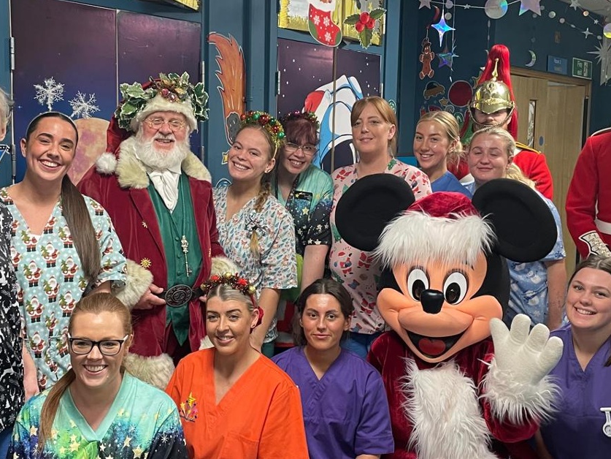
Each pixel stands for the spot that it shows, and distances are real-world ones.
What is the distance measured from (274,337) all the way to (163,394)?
119cm

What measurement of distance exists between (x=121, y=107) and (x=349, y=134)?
2804 mm

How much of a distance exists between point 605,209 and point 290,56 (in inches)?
80.6

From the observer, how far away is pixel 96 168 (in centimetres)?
302

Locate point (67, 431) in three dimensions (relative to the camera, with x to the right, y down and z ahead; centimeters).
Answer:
(-59, 50, 201)

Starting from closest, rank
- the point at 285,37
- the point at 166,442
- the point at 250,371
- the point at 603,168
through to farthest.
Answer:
the point at 166,442 → the point at 250,371 → the point at 603,168 → the point at 285,37

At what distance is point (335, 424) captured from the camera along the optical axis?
2630 millimetres

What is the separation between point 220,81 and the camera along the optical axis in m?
4.37

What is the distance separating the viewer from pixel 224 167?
448cm

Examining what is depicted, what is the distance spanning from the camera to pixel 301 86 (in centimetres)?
510

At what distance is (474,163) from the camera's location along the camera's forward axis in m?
3.60

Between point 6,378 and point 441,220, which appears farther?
point 441,220

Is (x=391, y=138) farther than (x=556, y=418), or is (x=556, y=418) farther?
(x=391, y=138)

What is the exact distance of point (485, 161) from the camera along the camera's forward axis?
3.55 metres

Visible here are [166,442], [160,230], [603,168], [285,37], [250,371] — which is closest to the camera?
[166,442]

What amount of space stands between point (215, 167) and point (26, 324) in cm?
212

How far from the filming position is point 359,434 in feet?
8.63

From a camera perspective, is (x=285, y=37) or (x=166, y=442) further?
(x=285, y=37)

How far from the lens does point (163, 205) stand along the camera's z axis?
9.93 ft

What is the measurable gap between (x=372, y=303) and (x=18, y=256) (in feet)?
4.56

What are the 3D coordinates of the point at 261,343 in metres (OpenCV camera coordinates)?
(-0.17, 0.44, 3.15)

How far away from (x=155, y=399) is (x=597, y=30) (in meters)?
7.94

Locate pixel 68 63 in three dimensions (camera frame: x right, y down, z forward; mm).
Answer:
(-992, -694, 3411)
